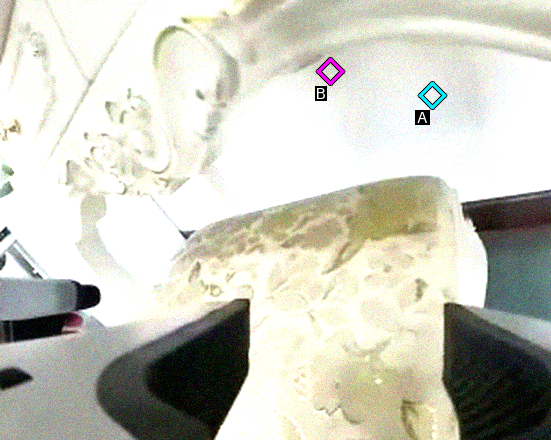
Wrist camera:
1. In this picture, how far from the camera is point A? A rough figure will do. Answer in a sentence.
Its depth is about 411 mm.
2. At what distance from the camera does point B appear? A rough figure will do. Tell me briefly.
485 mm.
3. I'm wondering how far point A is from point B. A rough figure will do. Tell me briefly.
209 mm
